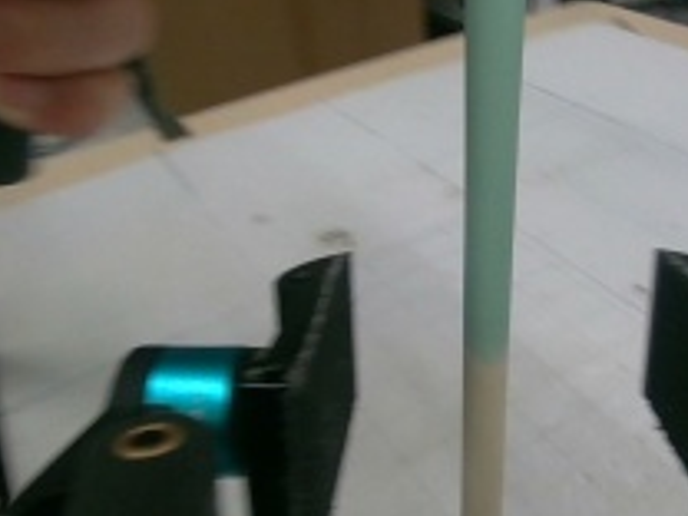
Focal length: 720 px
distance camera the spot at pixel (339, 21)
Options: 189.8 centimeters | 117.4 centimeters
189.8 centimeters
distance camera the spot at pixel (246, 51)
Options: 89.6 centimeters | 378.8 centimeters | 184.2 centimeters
184.2 centimeters
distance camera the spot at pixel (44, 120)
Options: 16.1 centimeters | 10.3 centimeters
16.1 centimeters
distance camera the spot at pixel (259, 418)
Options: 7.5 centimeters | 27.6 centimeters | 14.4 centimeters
7.5 centimeters
